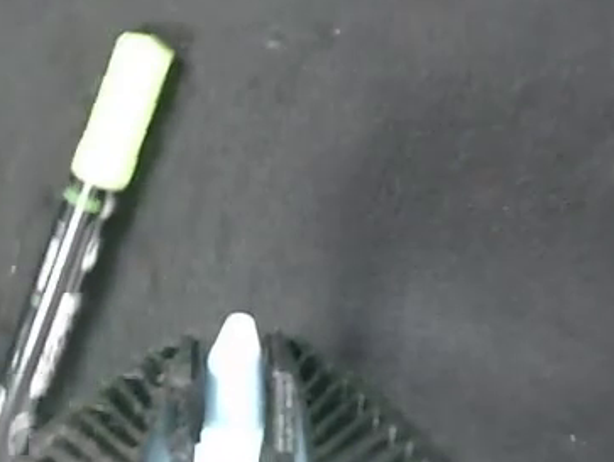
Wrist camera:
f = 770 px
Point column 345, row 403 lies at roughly 11.1 cm from the camera.
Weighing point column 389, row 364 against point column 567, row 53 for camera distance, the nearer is point column 567, row 53.
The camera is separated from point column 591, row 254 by 14.7 cm.
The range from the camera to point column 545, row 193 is 14.2 cm.
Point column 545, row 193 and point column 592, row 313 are 2.7 cm apart.
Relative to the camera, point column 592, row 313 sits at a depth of 15.1 cm.
